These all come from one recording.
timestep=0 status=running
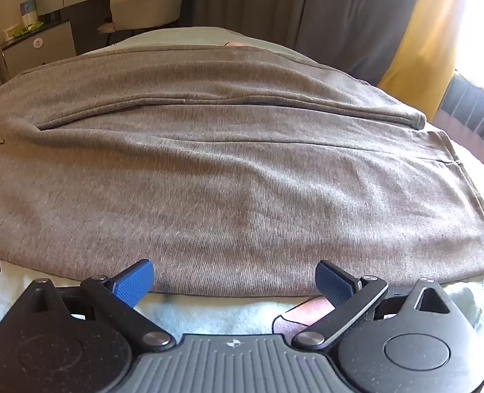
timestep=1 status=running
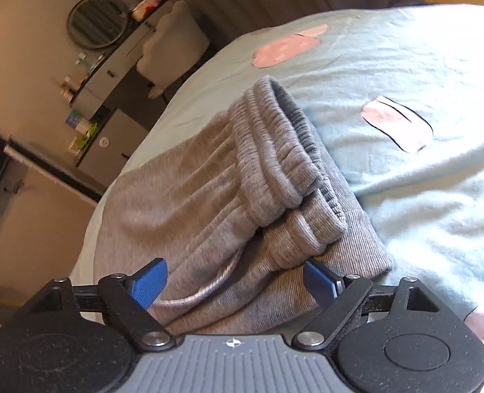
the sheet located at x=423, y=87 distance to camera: 187 millimetres
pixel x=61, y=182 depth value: 1319 millimetres
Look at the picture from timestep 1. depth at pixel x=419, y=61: 203 millimetres
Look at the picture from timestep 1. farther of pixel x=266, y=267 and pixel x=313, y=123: pixel x=313, y=123
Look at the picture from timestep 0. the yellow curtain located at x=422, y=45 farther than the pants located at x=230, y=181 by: 605 millimetres
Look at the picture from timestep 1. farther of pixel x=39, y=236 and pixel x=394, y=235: pixel x=39, y=236
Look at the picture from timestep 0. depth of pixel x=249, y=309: 168 millimetres
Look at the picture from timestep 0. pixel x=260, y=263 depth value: 182 millimetres
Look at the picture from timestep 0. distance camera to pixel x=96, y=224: 186 millimetres
